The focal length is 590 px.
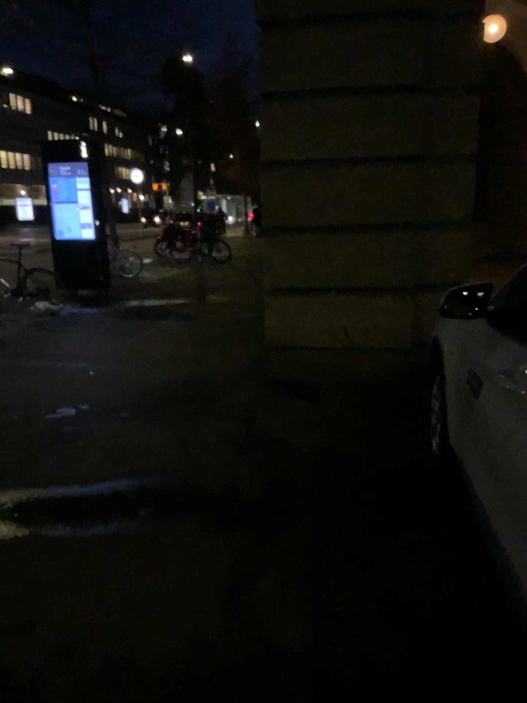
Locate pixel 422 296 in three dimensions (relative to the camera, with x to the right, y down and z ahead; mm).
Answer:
(1320, -388, 4844)

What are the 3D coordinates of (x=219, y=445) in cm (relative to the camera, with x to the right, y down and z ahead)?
(-27, 64, 372)

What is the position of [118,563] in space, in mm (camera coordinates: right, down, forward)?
(-601, 912, 2451)

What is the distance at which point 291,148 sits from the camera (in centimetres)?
463

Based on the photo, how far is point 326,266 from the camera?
486 cm

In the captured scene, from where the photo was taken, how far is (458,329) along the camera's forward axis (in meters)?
2.50

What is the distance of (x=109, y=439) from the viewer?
376cm

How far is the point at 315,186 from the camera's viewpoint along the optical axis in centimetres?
471

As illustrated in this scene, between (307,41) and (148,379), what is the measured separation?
2.94 metres

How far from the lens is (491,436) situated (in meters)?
2.00

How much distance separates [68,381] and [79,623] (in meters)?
3.02

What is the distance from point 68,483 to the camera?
3.16m

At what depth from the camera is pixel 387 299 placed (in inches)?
191

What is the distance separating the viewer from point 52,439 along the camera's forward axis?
3732mm
